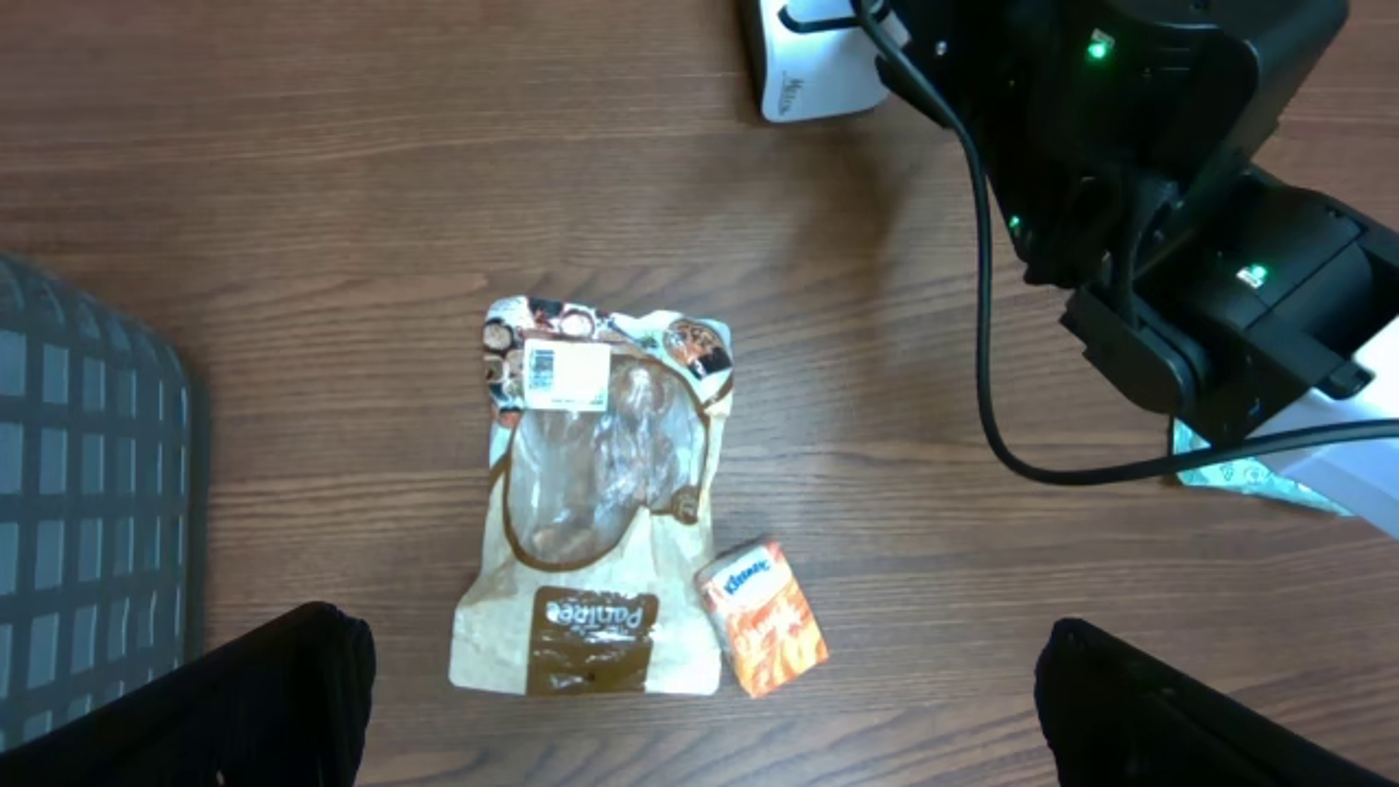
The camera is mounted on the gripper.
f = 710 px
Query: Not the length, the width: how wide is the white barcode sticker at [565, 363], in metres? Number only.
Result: 0.047
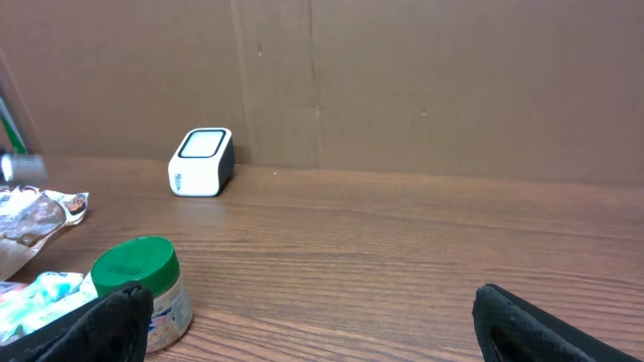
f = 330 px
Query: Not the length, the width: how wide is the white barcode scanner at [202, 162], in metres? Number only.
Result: 0.113
